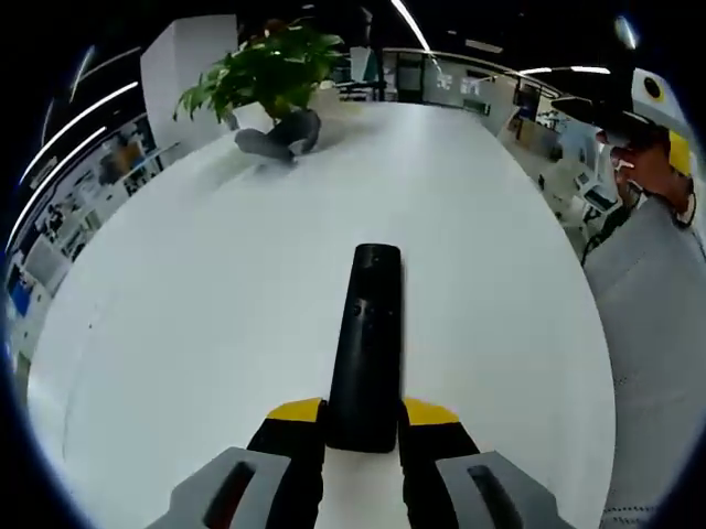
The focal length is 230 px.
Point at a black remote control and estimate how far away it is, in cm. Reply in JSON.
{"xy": [364, 401], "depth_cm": 10.3}
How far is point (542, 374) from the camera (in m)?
0.119
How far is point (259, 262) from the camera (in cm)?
19.4
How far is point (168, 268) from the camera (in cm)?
19.8
